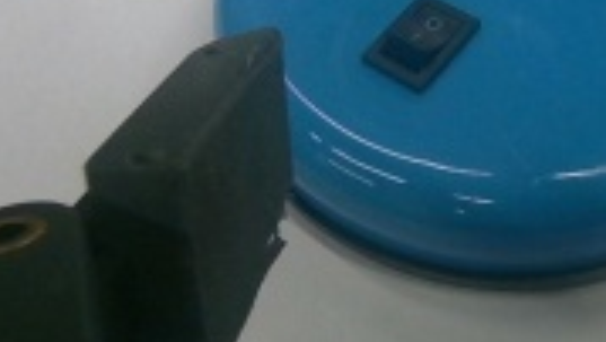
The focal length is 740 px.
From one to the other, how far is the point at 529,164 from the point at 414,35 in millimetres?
36

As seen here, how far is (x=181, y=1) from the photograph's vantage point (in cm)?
19.9

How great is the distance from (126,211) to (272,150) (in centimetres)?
2.5

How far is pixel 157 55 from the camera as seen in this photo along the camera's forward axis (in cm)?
19.2

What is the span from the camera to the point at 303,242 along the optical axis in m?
0.161

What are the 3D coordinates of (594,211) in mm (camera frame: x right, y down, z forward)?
(53, 8, 130)

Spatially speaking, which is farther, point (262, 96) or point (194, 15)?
point (194, 15)

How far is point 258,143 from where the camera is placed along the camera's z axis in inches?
3.61

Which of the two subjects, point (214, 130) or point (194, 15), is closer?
point (214, 130)

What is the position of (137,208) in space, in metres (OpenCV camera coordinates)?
(-0.015, 0.003, 0.074)

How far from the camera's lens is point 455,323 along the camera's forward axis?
0.475 feet

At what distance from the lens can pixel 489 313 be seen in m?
0.144

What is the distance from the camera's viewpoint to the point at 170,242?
0.246 feet

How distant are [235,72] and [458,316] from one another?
0.078 metres

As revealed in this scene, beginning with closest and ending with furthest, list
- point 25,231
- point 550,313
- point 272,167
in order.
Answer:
point 25,231 < point 272,167 < point 550,313

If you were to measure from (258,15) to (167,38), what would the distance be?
0.041 metres

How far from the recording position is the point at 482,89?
140 millimetres

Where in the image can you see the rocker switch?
[421,42]
